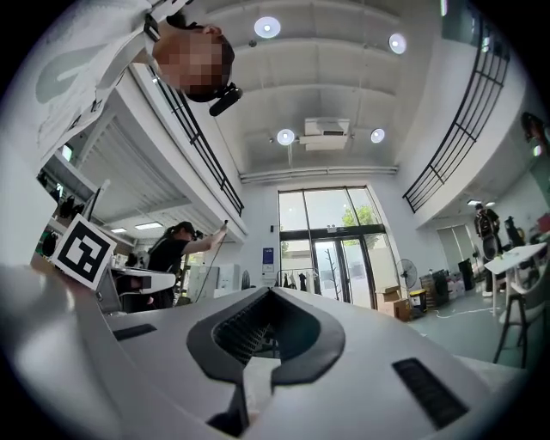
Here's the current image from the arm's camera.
Operator: Is the camera more than 8 feet away from point [234, 166]?
Robot: yes
Operator: What is the depth value of point [375, 278]?
Robot: 10.0 feet
Operator: Is point [241, 237] nearer than 20 feet to the camera or not?
Robot: yes
Operator: Work out how far point [232, 206] is from the camera's viewpoint.
Robot: 10.4 feet
Operator: Estimate the distance from the camera to point [295, 102].
Robot: 10.9 feet
Operator: Tell me the distance from the viewpoint to point [296, 221].
Robot: 14.0 feet
Operator: I want to know how far point [315, 135] is from the camera.
Robot: 11.9 feet
Operator: Point [234, 166] is how far from point [241, 237]?
Robot: 8.2 feet
